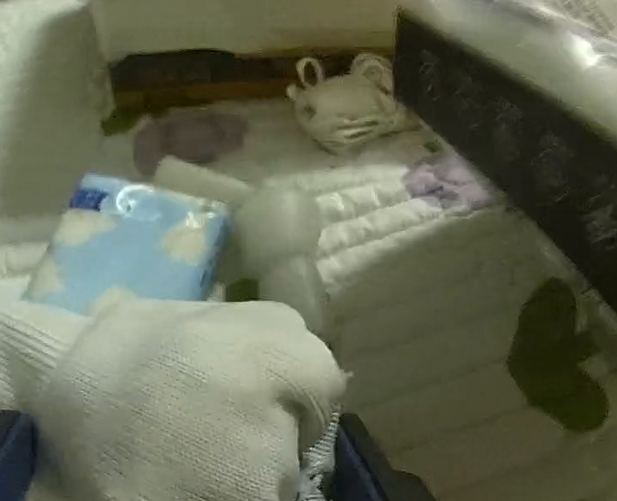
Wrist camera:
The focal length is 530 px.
Prompt: In this image, which is closer: the light blue tissue packet at column 128, row 244 or the bunched white knit glove at column 180, row 440?
Response: the bunched white knit glove

Prompt: In this image, which is closer: the spot at column 409, row 478 or the white mask at column 341, row 107?
Response: the spot at column 409, row 478

Prompt: In this image, which is closer: the spot at column 562, row 373 or the spot at column 103, row 492?
Response: the spot at column 103, row 492

Prompt: In this image, which is closer: the spot at column 426, row 395 or the spot at column 322, row 232?
Response: the spot at column 426, row 395

